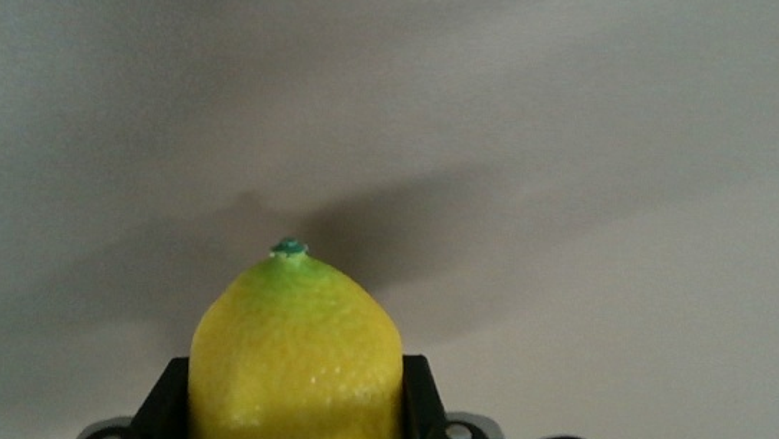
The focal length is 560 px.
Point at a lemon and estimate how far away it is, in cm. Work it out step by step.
Location: (295, 363)
Edge pixels: (190, 378), (401, 378)
Apparent size = 401 − 190 = 211 px
Actual size ≈ 5.0 cm
Depth = focal length × actual size / apparent size = 560 × 5.0 / 211 = 13.3 cm
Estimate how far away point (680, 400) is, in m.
0.250
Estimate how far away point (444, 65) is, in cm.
15.4
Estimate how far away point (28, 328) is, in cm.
19.9
